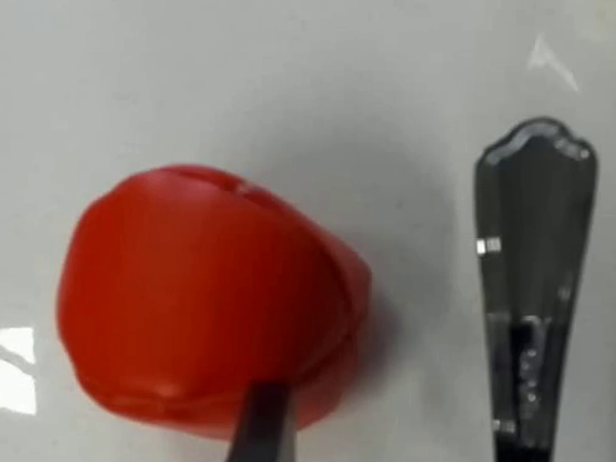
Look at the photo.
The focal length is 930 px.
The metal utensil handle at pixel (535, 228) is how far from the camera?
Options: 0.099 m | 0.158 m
0.158 m

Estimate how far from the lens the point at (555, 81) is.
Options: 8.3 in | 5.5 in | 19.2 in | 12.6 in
8.3 in

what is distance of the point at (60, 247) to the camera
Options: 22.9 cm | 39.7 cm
22.9 cm

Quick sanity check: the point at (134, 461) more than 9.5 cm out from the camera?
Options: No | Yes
Yes

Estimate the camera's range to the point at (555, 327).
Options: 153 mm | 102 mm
153 mm

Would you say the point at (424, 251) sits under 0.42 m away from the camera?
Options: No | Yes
Yes

